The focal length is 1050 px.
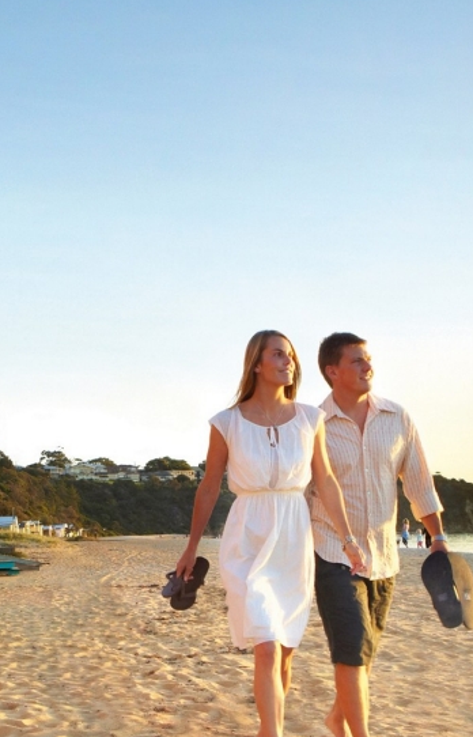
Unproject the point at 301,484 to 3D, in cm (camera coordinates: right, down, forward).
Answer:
(28, 50, 449)

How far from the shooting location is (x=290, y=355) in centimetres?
466

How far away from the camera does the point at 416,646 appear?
1017cm

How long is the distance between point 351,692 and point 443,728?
1.66 meters

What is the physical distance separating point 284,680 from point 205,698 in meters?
2.01

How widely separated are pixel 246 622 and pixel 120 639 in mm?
6411

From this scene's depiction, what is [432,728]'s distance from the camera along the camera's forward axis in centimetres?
590

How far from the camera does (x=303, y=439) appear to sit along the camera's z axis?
4.47 m

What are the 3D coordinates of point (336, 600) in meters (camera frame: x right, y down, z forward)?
(0.44, 1.02, 4.59)

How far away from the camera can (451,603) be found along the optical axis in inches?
184

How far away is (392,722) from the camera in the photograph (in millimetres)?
6031

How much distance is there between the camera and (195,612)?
535 inches

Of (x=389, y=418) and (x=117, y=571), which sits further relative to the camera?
(x=117, y=571)

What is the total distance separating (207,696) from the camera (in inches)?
266

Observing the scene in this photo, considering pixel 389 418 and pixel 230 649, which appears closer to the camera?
pixel 389 418

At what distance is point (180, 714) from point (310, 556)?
2.14m

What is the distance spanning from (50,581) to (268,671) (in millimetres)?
18709

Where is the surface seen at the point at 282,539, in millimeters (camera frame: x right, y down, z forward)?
(195, 730, 4472)

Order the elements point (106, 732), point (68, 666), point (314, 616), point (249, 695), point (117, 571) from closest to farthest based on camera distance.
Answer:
point (106, 732), point (249, 695), point (68, 666), point (314, 616), point (117, 571)

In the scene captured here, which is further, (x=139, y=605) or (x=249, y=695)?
(x=139, y=605)

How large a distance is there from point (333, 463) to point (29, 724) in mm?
2464

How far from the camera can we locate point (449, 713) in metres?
6.44

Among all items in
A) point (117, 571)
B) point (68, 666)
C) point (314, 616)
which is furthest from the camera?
point (117, 571)
